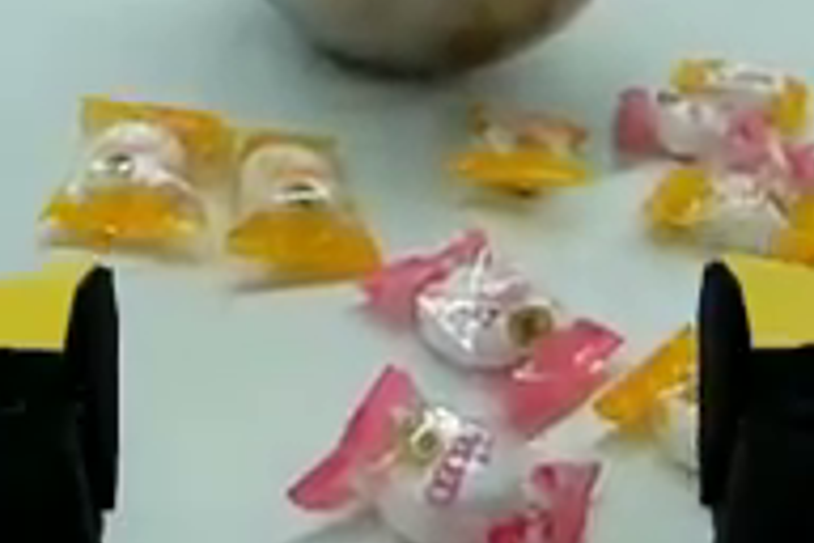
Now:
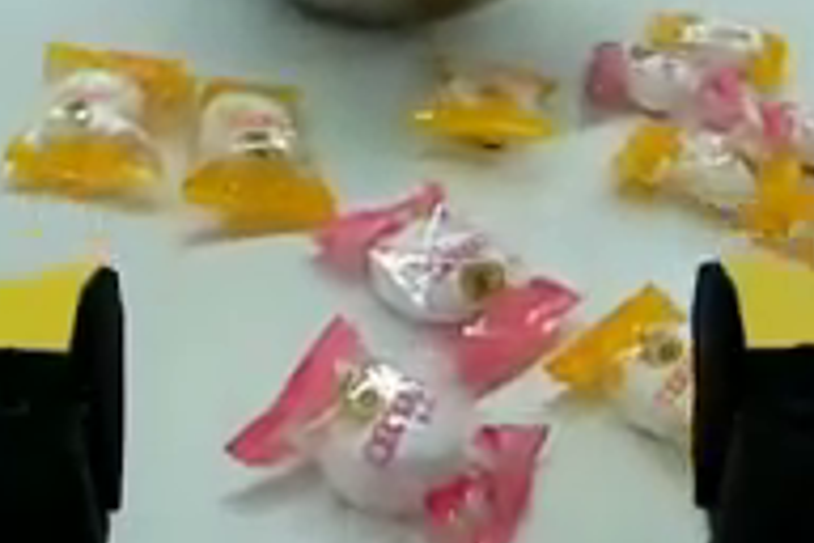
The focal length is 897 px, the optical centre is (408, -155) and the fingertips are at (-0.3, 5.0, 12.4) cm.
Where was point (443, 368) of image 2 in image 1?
[495, 411]
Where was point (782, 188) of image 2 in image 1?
[811, 227]
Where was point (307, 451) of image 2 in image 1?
[367, 496]
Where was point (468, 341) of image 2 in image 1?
[518, 385]
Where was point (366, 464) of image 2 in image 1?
[428, 506]
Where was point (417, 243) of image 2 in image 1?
[463, 289]
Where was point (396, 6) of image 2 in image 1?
[427, 56]
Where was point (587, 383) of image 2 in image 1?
[634, 422]
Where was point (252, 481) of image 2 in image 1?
[314, 526]
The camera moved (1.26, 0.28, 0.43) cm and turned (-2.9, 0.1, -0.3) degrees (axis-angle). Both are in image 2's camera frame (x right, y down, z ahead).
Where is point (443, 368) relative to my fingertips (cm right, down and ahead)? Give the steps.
Match in image 1: (495, 411)
Lens distortion: too large to triangulate
Estimated depth ≈ 21.5 cm
Right of the camera ≈ 1.0 cm
Down from the camera ≈ 14.3 cm
From the fingertips = (right, down, depth) - fingertips = (1.0, 14.3, 21.5) - (-0.3, 5.0, 12.4) = (1.3, 9.3, 9.1) cm
Between the fingers? no
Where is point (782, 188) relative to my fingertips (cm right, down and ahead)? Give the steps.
Match in image 1: (811, 227)
Lens distortion: too large to triangulate
Estimated depth ≈ 29.9 cm
Right of the camera ≈ 14.1 cm
Down from the camera ≈ 12.9 cm
From the fingertips = (right, down, depth) - fingertips = (14.1, 12.9, 29.9) - (-0.3, 5.0, 12.4) = (14.4, 7.9, 17.5) cm
Between the fingers? no
